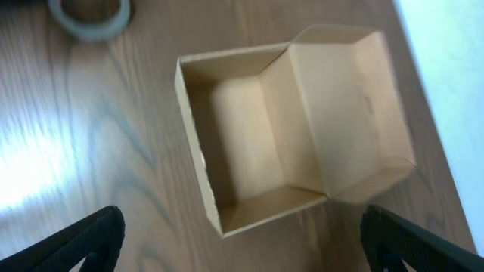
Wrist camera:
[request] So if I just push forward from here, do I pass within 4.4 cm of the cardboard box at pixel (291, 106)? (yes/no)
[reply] No.
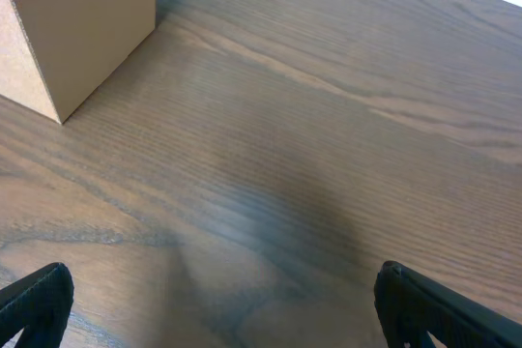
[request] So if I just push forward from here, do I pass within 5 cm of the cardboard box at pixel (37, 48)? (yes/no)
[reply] No.
